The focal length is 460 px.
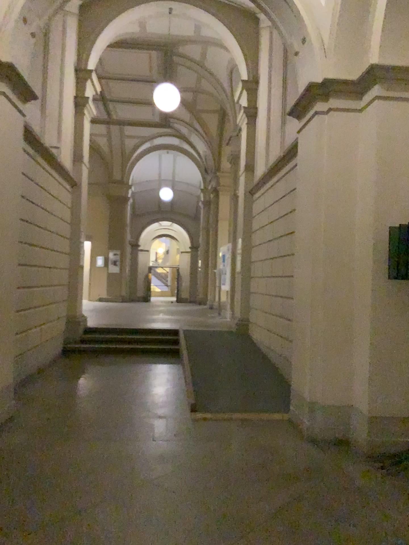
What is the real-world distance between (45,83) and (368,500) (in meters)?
4.77

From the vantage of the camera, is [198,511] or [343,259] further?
[343,259]

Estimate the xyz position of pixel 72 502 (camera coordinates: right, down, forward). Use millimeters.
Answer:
(-775, 1393, 2686)

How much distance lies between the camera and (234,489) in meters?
2.91

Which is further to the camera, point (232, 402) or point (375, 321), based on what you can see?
point (232, 402)

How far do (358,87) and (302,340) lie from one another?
2.21m

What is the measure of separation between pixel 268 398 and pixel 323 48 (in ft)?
11.5

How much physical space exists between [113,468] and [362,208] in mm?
2708

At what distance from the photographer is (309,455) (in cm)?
350

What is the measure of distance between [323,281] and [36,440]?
2.70m

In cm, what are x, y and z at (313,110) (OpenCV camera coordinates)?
(100, -143, 416)

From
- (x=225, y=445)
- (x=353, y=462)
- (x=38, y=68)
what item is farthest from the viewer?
(x=38, y=68)

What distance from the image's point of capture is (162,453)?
3.45 metres

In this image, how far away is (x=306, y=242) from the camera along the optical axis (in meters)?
4.12

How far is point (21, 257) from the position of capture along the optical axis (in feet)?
14.8

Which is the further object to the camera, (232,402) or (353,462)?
(232,402)

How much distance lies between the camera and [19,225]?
4.36 m

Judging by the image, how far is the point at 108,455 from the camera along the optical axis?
11.0 ft

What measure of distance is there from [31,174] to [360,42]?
3.38 meters

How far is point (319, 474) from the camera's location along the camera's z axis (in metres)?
3.18

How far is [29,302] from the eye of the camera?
16.1 feet

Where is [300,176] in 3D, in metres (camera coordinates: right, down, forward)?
(0.90, -0.84, 4.26)

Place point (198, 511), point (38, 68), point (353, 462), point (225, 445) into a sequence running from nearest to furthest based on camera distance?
point (198, 511), point (353, 462), point (225, 445), point (38, 68)
